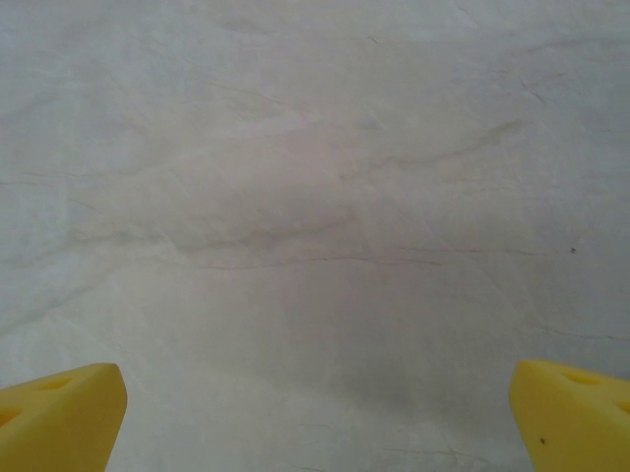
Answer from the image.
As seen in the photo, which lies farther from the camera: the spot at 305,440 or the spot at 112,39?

spot at 112,39

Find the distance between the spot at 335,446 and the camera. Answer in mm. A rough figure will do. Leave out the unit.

154

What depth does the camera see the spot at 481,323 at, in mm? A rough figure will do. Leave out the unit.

163

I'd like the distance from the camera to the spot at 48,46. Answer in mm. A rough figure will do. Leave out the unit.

271

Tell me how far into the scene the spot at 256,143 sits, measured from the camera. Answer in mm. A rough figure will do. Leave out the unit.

214

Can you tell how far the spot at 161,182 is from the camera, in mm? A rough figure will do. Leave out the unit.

214

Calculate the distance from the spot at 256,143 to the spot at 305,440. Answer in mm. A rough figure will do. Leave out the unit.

149

